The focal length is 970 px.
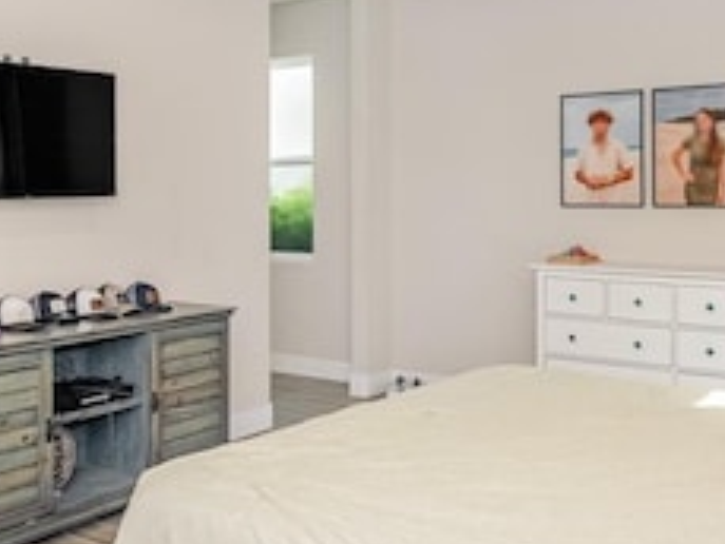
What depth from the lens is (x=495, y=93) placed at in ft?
20.0

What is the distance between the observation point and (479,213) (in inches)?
245

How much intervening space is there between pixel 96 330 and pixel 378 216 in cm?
293

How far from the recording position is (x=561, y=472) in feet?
7.43

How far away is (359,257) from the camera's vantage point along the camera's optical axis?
21.2ft

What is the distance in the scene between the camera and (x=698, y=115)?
540cm

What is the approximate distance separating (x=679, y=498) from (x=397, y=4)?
4.89 meters

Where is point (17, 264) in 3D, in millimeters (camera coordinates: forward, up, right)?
(4101, 40, -1491)

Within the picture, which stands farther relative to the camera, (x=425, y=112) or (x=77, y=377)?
(x=425, y=112)

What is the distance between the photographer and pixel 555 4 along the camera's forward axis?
580 cm

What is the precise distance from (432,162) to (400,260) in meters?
0.71

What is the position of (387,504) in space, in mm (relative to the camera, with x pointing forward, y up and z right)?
(2016, -461, 46)

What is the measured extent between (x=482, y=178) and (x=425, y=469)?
161 inches

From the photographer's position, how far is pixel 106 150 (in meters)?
4.35

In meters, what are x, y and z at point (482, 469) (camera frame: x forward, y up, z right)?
(2.28, -0.44, 0.27)

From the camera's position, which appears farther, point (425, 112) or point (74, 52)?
point (425, 112)

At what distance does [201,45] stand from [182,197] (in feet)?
2.64

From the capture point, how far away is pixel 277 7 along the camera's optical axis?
23.2 ft

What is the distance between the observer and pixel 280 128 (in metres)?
7.20

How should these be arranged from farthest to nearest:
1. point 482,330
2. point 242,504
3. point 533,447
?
1. point 482,330
2. point 533,447
3. point 242,504

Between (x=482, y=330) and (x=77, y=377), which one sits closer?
(x=77, y=377)

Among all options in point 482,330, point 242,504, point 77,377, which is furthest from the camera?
point 482,330

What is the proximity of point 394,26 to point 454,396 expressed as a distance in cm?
397
